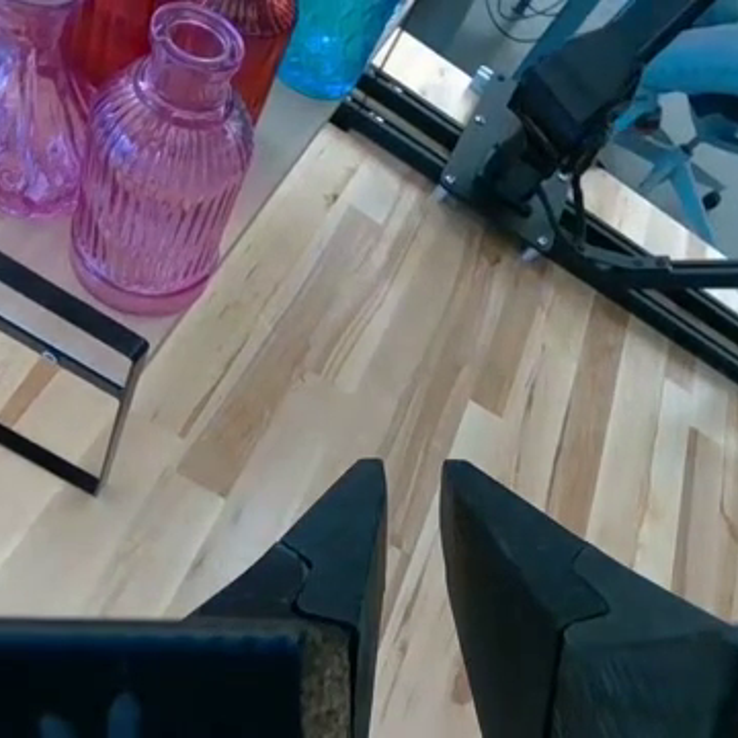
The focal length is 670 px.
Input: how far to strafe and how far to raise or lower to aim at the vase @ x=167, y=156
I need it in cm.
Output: Left: 7.9 centimetres, up: 4.8 centimetres.
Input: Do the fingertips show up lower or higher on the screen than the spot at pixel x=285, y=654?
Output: Higher.
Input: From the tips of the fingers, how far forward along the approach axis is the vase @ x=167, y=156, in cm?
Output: Around 14.7 centimetres.
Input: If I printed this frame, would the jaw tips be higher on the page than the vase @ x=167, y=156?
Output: No.
